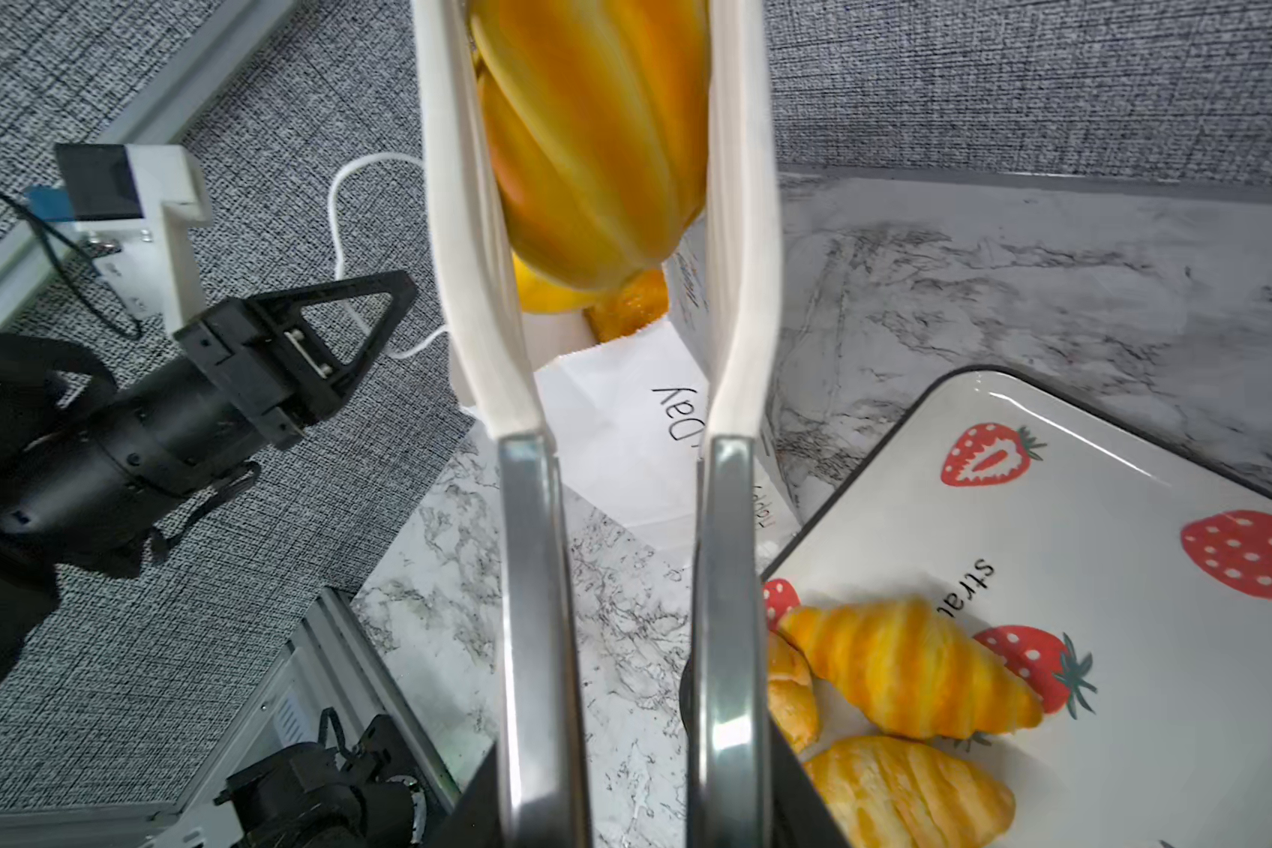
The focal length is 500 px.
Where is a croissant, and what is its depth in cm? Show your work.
Location: (930, 685)
Endpoints: (872, 721), (949, 619)
Apparent size = sqrt((949 - 872)^2 + (721 - 619)^2) = 128 px
Physical size: about 7.6 cm
Depth = focal length * physical size / apparent size = 500 * 7.6 / 128 = 29.7 cm
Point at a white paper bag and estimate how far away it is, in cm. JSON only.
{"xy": [625, 391], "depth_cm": 24.4}
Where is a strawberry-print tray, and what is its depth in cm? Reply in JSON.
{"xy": [1185, 613], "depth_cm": 29.4}
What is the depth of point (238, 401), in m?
0.232
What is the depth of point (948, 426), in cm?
39.6
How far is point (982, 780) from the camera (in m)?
0.274
